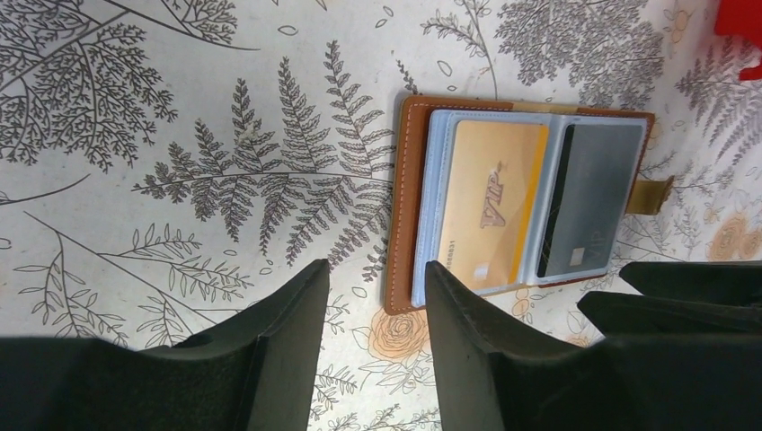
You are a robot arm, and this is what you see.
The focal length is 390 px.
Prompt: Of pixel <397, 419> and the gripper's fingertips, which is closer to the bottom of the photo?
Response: Pixel <397, 419>.

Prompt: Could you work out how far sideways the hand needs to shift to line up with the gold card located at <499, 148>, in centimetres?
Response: Right 5.5 centimetres.

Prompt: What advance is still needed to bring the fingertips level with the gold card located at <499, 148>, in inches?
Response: 2.3 inches.

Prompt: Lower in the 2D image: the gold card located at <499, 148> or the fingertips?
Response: The fingertips.

